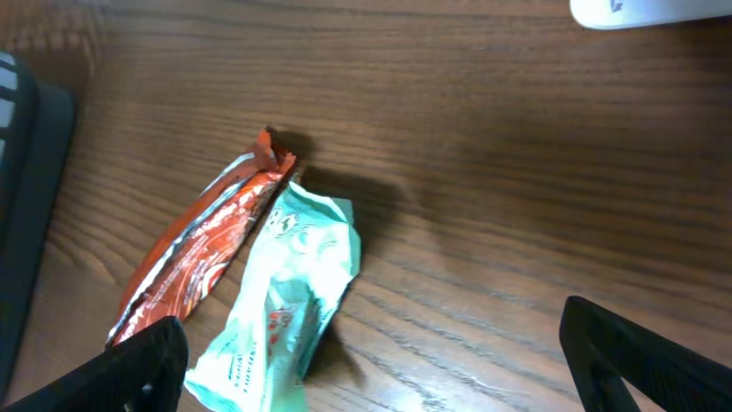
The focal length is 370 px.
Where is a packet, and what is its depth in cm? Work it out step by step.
Location: (184, 264)
Opposite edges: (173, 224), (226, 268)
Size in the image = √((226 - 173)² + (268 - 224)²) = 69 px
Real size ≈ 3.8 cm
Distance = focal length · real size / size in the image = 370 · 3.8 / 69 = 20.4 cm
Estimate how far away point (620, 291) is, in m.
0.14
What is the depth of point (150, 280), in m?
0.20
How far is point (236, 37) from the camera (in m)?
0.26
